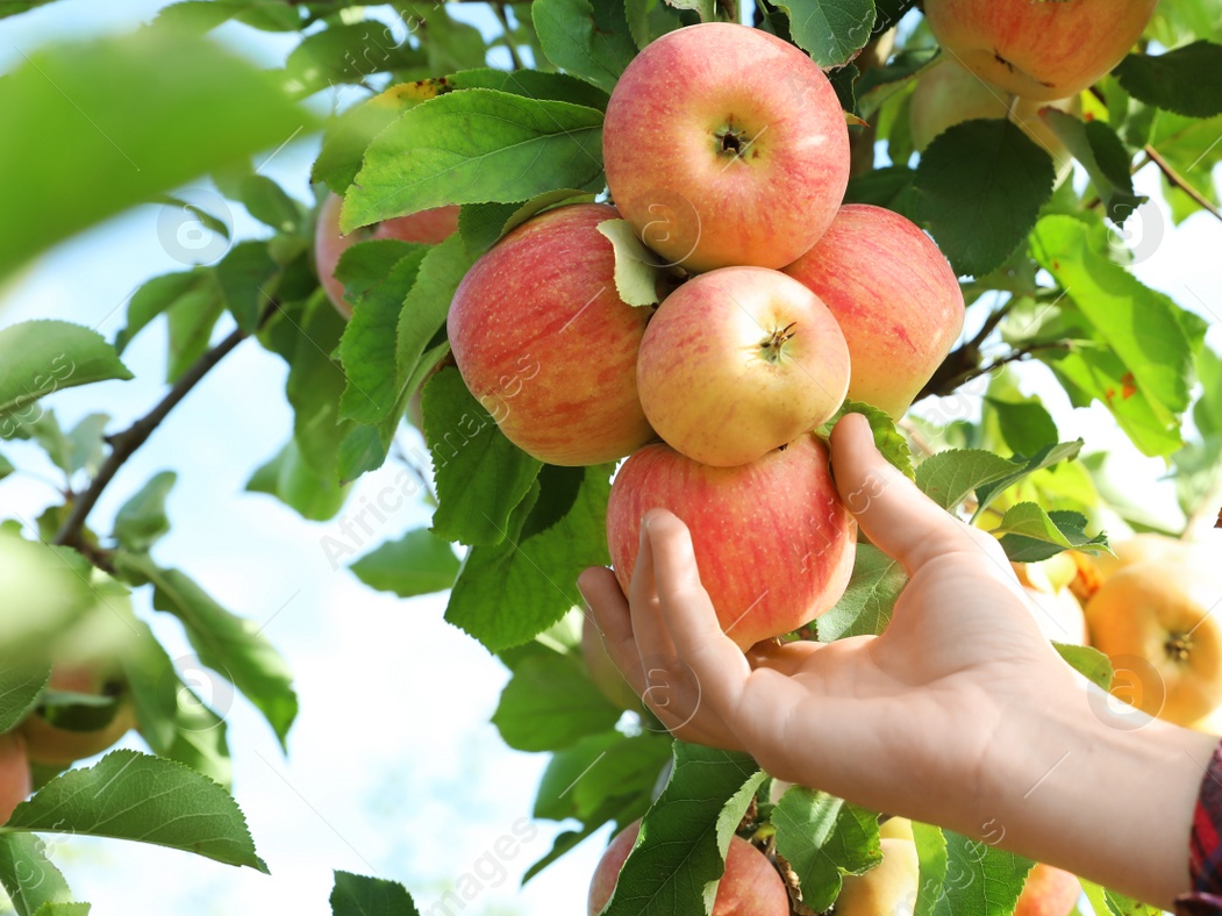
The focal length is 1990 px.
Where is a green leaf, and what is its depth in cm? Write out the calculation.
Pixel: (143, 808)
Endpoints: (35, 792), (248, 825)
Size in the image = √((248 − 35)² + (825 − 792)²) = 216 px
Physical size ≈ 6.6 cm
Depth = focal length × physical size ÷ size in the image = 1990 × 6.6 ÷ 216 = 60.8 cm
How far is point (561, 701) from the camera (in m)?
0.831
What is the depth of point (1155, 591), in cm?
78.9
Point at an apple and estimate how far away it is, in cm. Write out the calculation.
Pixel: (552, 340)
Endpoints: (528, 221), (580, 464)
Size in the image = √((580 − 528)² + (464 − 221)²) = 249 px
Physical size ≈ 6.5 cm
Depth = focal length × physical size ÷ size in the image = 1990 × 6.5 ÷ 249 = 51.9 cm
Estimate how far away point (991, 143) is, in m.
0.679
